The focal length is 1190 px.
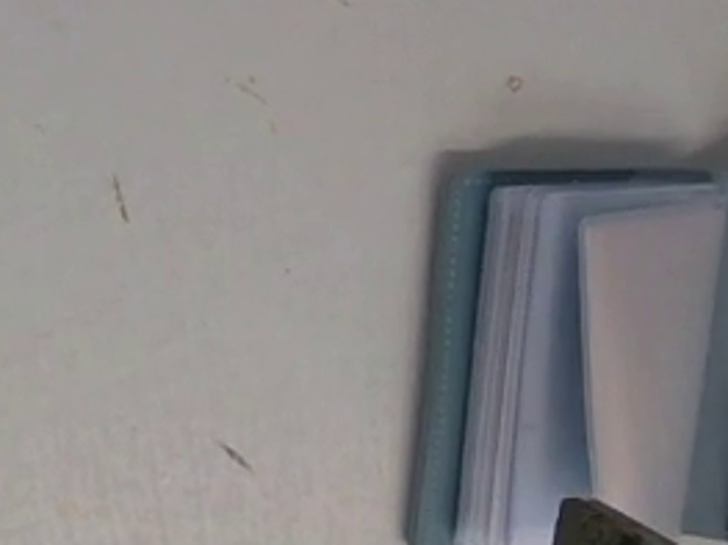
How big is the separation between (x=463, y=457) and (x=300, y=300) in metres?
0.065

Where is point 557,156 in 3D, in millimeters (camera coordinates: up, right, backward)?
(29, 49, -321)

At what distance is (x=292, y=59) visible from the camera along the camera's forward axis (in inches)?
11.11

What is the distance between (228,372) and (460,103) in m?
0.088

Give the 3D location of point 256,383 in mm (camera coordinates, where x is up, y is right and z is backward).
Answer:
(-28, -27, -293)

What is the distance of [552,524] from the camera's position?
1.073 feet

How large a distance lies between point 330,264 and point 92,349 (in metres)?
0.063

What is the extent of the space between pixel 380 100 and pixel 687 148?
9.5 cm

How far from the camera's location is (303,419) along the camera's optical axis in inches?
11.84

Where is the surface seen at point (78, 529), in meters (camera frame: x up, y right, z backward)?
(-0.062, -0.070, -0.279)

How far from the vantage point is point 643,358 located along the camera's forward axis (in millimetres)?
324

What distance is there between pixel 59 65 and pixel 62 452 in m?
0.089

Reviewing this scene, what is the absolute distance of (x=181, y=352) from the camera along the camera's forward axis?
0.927 ft

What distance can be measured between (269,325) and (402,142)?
0.181ft

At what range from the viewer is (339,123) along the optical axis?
291 millimetres

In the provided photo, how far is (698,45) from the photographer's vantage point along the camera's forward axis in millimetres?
334

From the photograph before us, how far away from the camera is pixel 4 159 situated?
0.255m

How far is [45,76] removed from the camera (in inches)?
10.11
